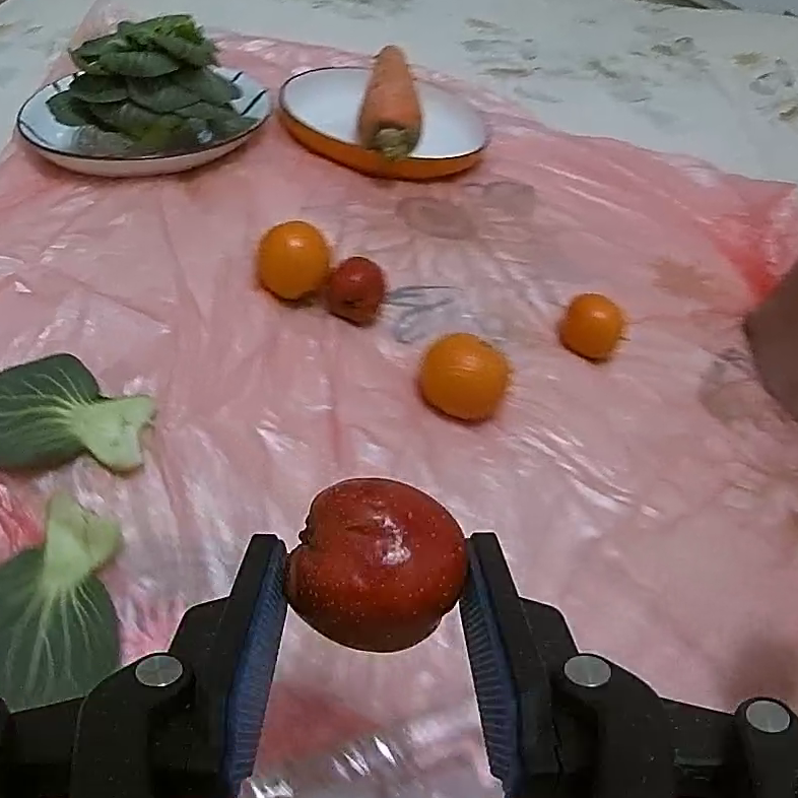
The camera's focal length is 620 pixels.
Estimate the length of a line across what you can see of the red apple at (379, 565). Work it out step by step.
True span: about 3.2 cm
Endpoints: (345, 647), (412, 486)
Apparent span = sqrt((412 - 345)^2 + (647 - 486)^2) = 174 px
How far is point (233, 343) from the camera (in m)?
0.288
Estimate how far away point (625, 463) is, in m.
0.294
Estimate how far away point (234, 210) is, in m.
0.358
